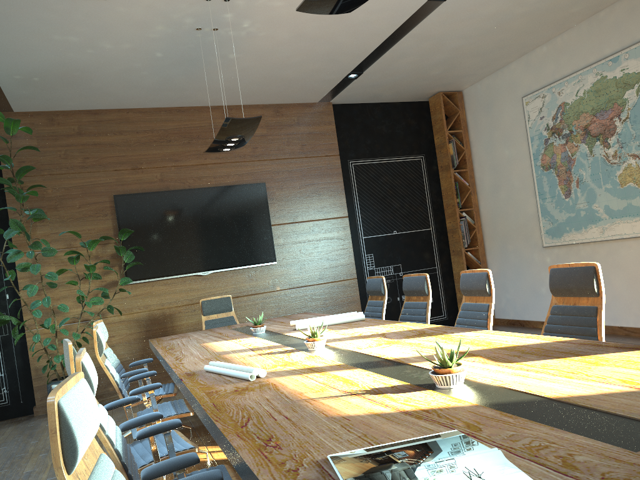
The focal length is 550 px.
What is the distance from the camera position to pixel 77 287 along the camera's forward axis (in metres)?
6.96

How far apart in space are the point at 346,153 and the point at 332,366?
6016 millimetres

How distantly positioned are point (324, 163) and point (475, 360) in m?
6.03

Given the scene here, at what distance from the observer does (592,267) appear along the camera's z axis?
326cm

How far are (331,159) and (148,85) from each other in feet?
9.32

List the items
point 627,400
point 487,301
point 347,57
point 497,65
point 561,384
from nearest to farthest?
point 627,400 < point 561,384 < point 487,301 < point 347,57 < point 497,65

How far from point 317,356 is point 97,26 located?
12.2 ft

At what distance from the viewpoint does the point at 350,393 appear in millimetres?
2259

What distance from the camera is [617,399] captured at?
5.58ft

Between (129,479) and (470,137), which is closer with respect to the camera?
(129,479)

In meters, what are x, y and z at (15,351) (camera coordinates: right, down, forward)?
(-3.73, 1.05, 6.78)

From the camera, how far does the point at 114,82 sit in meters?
6.30

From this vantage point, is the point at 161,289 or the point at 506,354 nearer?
the point at 506,354

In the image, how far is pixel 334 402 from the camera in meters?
2.16

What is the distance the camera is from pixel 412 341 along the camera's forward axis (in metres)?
3.33

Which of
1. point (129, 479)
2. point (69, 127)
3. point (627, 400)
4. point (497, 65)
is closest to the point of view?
point (627, 400)

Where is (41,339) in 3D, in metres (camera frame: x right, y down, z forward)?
(-3.42, 0.90, 6.79)

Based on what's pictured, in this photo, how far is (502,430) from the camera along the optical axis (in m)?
1.57

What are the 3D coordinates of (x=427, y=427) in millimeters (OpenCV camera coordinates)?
(329, 495, 1690)

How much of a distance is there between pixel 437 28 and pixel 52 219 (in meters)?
5.12

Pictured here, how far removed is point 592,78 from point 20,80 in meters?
6.39

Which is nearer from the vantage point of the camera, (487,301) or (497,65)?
(487,301)

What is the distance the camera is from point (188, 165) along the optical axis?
7523 millimetres
